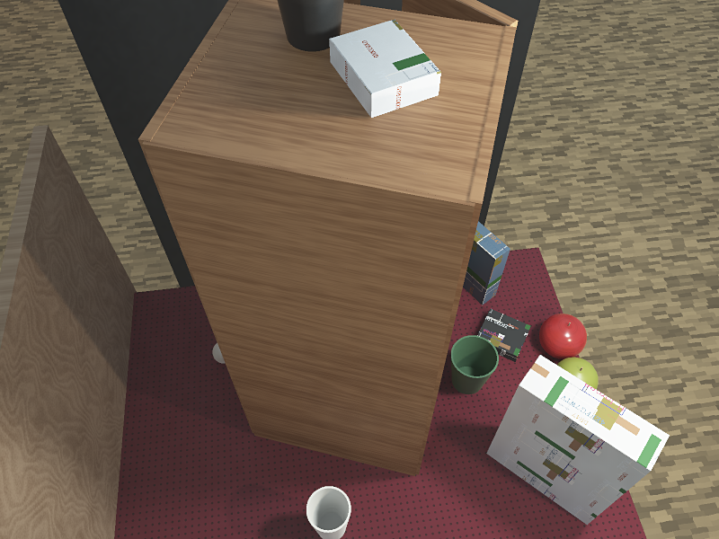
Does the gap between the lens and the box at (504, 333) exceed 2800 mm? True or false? False.
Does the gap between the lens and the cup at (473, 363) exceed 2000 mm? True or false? False.
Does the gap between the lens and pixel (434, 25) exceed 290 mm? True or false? True.
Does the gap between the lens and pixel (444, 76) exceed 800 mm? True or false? False.
